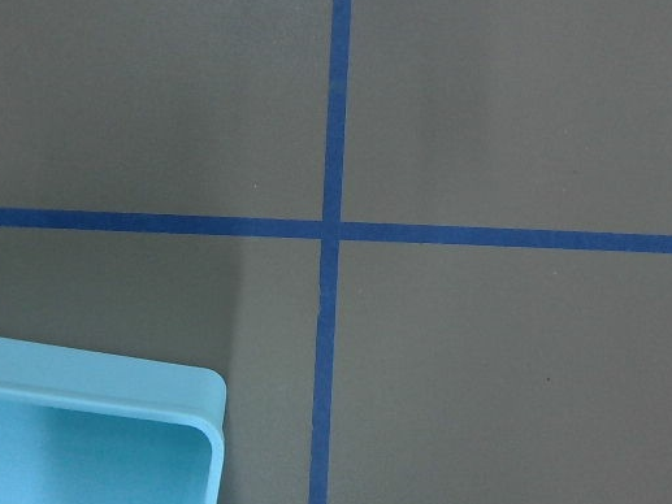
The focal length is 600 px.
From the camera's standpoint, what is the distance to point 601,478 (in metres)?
0.348

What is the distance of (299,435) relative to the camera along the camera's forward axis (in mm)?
334

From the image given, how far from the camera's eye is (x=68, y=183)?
0.317 m

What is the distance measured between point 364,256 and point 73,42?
194 mm

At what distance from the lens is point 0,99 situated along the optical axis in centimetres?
31.2

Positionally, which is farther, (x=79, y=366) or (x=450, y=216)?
(x=450, y=216)

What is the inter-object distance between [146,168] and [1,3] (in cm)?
11.5

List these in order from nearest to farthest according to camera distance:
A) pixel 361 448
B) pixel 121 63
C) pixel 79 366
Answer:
pixel 79 366 < pixel 121 63 < pixel 361 448

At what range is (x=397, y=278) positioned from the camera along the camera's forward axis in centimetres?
33.3

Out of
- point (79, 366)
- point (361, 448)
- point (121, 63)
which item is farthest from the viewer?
point (361, 448)

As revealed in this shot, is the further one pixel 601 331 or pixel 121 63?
pixel 601 331

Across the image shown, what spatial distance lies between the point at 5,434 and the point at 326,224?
207 millimetres

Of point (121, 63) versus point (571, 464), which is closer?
point (121, 63)

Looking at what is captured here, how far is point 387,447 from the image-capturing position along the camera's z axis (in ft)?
1.109

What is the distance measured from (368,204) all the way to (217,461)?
0.160 metres

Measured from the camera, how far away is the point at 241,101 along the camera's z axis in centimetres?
32.1

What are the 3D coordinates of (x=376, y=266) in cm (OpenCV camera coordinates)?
(2.2, 0.8, 33.1)

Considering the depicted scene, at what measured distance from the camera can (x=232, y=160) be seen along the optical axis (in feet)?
1.058

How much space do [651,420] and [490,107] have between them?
0.200m

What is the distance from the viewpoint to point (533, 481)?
345 millimetres

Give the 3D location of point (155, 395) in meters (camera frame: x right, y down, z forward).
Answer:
(-0.075, 0.060, 0.249)

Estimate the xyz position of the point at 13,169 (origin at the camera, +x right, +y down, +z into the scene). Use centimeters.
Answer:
(-17.3, -4.4, 31.4)

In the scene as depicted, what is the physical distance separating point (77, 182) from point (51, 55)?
0.226 feet
